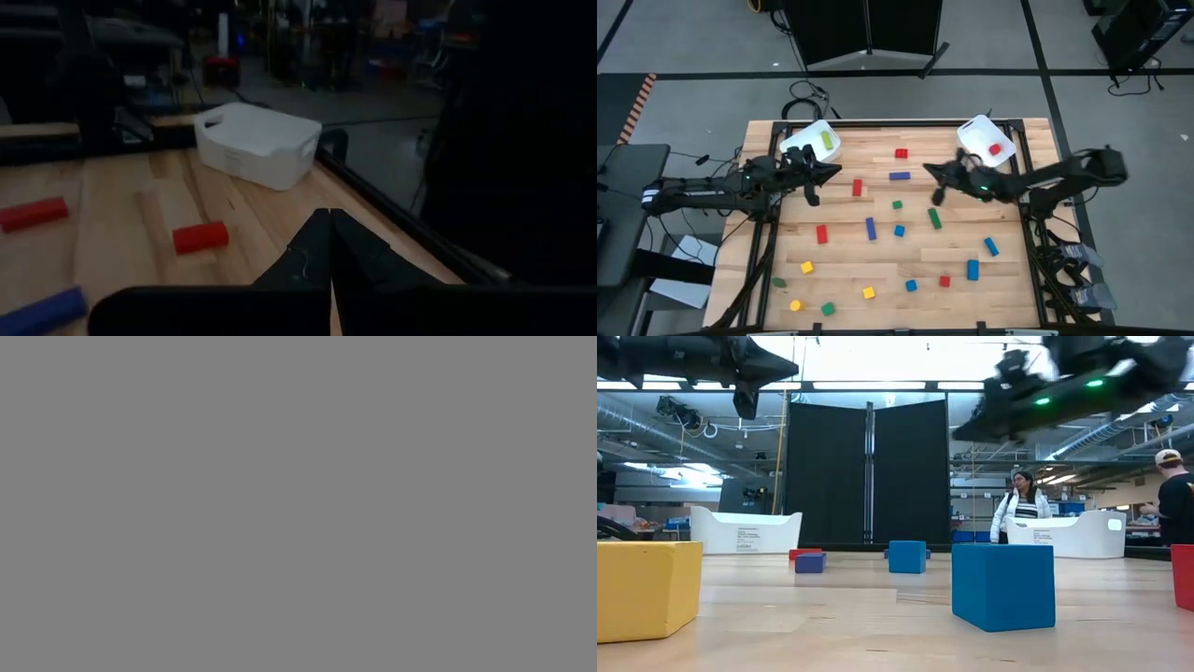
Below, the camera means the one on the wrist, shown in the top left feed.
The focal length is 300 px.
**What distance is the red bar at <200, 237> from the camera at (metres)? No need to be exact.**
0.35

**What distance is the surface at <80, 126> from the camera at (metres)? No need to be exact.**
0.49

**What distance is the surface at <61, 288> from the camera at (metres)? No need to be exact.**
0.29

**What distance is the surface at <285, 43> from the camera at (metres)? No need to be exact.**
4.72

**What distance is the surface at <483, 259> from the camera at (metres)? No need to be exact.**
1.49

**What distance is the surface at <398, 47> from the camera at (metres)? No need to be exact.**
4.95

